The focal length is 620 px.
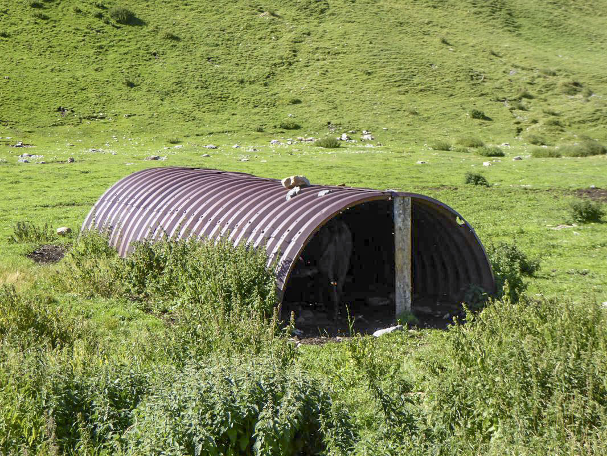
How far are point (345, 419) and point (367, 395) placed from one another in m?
0.91

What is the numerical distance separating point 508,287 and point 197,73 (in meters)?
56.1

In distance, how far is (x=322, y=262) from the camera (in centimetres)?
1198

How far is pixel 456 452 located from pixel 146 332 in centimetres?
525

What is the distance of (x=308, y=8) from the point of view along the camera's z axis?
76562 mm

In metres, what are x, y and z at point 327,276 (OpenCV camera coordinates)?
(0.46, 0.95, 11.99)

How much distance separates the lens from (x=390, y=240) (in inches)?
539

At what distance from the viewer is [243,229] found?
38.2 feet

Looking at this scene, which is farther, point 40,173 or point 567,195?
point 40,173

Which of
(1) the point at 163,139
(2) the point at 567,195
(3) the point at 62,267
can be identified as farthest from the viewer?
(1) the point at 163,139

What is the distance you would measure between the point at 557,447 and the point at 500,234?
1348 centimetres

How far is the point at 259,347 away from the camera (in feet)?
26.6

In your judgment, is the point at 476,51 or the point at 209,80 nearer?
the point at 209,80

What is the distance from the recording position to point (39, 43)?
61375 millimetres

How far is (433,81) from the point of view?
61812 millimetres

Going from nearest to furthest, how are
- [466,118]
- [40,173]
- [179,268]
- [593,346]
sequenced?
[593,346] < [179,268] < [40,173] < [466,118]

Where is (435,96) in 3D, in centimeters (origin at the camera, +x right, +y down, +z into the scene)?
(1264, -1259, 5912)

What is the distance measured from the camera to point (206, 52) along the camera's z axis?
215 ft

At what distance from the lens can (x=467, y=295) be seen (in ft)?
38.3

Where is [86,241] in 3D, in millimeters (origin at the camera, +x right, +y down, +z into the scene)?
(-4987, 308, 14188)

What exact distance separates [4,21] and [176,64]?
18426mm

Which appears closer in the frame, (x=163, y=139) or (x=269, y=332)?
(x=269, y=332)

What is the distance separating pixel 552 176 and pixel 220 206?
2116 centimetres
